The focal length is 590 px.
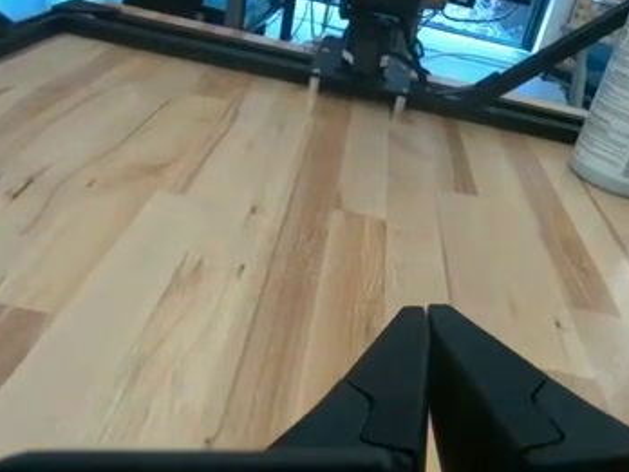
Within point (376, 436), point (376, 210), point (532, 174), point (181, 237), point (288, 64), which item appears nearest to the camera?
point (376, 436)

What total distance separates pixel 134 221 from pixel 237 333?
12.8 centimetres

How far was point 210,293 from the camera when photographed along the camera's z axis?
1.181 feet

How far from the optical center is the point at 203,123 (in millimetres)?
570

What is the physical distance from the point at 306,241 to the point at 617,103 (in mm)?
378

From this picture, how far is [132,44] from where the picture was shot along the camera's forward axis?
73.3 centimetres

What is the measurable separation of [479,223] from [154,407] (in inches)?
12.39

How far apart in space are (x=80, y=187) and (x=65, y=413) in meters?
0.207

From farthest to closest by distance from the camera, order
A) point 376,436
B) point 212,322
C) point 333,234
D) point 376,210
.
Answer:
point 376,210 → point 333,234 → point 212,322 → point 376,436

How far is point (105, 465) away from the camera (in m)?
0.037

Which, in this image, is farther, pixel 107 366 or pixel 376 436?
pixel 107 366

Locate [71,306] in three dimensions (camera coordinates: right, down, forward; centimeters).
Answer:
(-13.0, 3.8, 33.2)

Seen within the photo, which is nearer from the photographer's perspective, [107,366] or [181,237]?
[107,366]

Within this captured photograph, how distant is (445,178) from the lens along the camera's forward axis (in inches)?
22.20

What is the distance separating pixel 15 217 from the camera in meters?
0.394

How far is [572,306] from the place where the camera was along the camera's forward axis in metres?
0.406

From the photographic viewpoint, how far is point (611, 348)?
0.373 meters

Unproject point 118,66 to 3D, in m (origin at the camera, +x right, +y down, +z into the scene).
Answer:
(-0.213, -0.187, 0.665)

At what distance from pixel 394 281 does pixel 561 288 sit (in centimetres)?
13.3

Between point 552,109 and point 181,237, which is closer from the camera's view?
point 181,237

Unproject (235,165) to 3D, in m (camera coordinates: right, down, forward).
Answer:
(-0.065, -0.061, 0.511)

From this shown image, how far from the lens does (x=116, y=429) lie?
0.270m

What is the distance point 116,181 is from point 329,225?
162mm
